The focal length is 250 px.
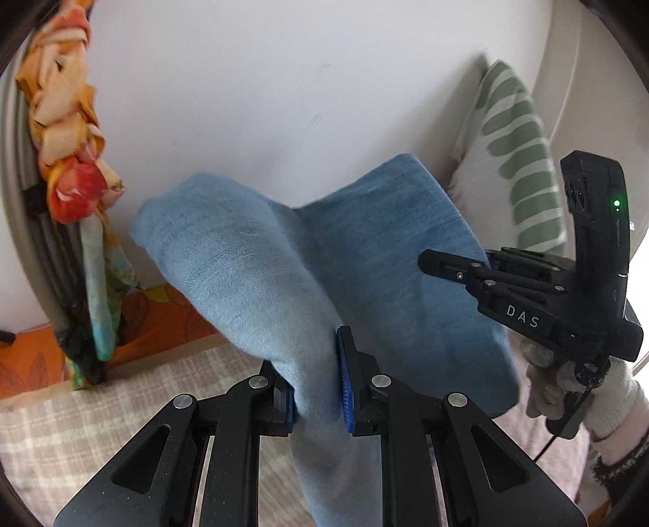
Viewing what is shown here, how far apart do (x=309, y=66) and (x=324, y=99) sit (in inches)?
1.61

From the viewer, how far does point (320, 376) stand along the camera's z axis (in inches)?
3.43

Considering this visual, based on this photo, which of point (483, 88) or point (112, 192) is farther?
point (483, 88)

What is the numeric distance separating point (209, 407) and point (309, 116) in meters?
0.245

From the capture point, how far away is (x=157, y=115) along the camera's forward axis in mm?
128

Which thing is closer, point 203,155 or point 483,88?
point 203,155

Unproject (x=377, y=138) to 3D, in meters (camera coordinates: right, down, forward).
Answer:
(0.072, -0.169, 0.284)

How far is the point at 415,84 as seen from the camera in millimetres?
248

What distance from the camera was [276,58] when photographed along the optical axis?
0.149 meters

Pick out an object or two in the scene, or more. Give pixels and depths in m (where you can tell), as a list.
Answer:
- beige plaid blanket (122, 405)
- blue jeans (252, 264)
- white wall (284, 81): 0.171 m
- leaf-patterned pillow (515, 162): 0.308 m
- orange scarf (69, 134)

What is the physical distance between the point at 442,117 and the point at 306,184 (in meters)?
0.282

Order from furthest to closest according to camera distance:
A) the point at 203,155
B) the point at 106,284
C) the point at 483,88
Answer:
the point at 483,88 → the point at 203,155 → the point at 106,284

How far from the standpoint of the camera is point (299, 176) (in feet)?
0.838

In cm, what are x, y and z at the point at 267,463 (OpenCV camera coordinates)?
(-4.1, 14.9, 14.6)

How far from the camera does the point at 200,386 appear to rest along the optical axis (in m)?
0.179

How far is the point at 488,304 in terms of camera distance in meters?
0.108

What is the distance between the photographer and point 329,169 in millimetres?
274

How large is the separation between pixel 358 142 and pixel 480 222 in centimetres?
27.7
